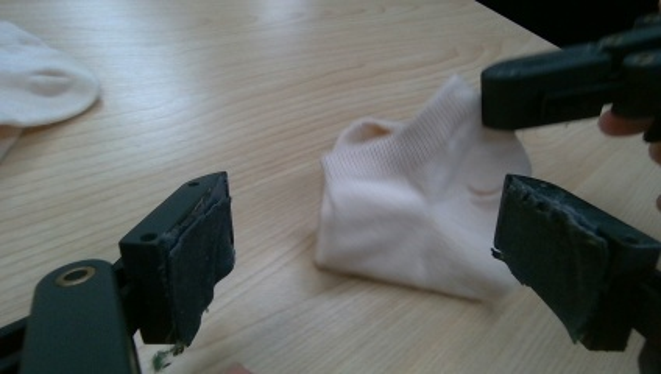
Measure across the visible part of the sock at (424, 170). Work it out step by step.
Actual size: about 8.0 cm
Endpoints: (412, 285), (433, 96)
Size in pixels = sqrt((433 - 412)^2 + (285 - 96)^2) = 190 px
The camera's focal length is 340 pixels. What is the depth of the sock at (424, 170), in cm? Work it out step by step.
Distance = focal length * actual size / size in pixels = 340 * 8.0 / 190 = 14.3 cm
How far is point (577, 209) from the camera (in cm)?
7.2
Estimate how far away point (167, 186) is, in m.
0.155
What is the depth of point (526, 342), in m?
0.145
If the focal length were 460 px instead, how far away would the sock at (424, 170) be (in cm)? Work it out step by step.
Distance = focal length * actual size / size in pixels = 460 * 8.0 / 190 = 19.4 cm
